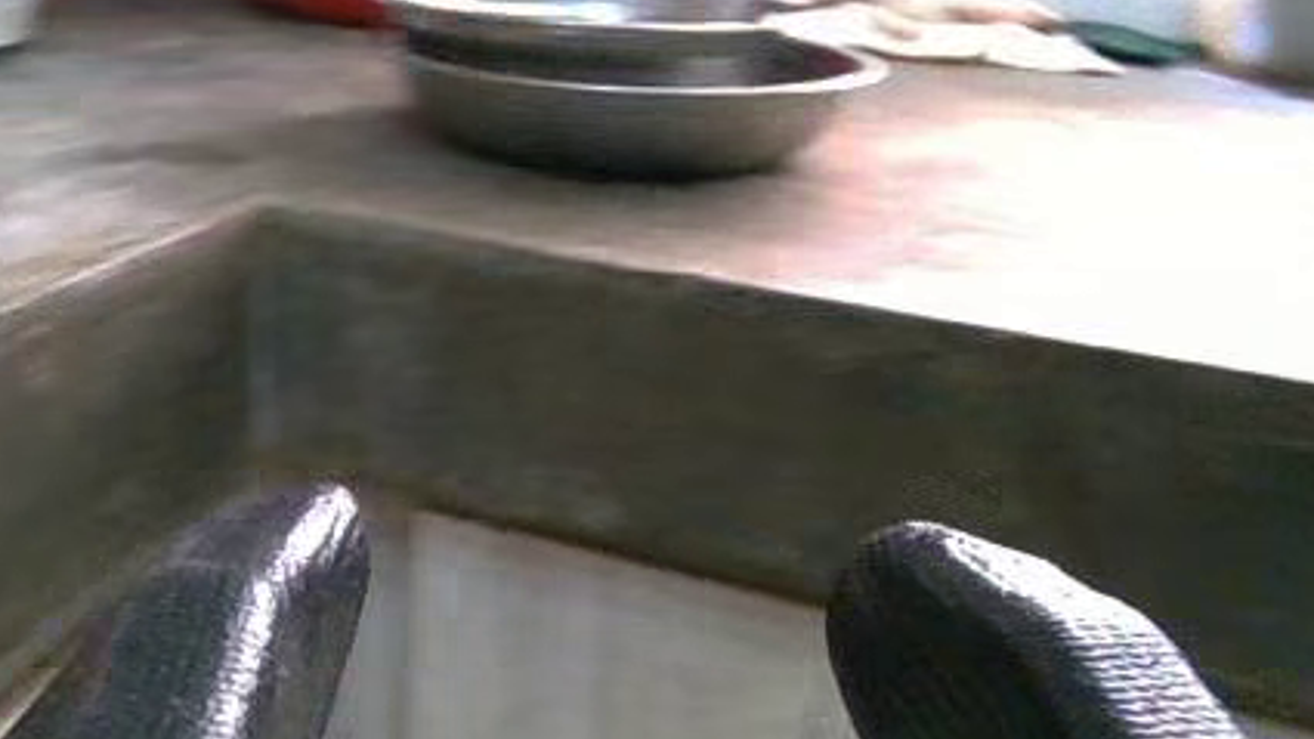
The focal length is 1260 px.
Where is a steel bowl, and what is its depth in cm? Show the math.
Location: (765, 119)
Endpoints: (425, 118), (837, 111)
Size in pixels = √((837 - 425)² + (118 - 111)²) = 412 px
Real size ≈ 12.5 cm
Distance = focal length × real size / size in pixels = 1260 × 12.5 / 412 = 38.2 cm
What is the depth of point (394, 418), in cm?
34.6
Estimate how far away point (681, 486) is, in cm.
32.2
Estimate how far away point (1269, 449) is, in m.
0.266
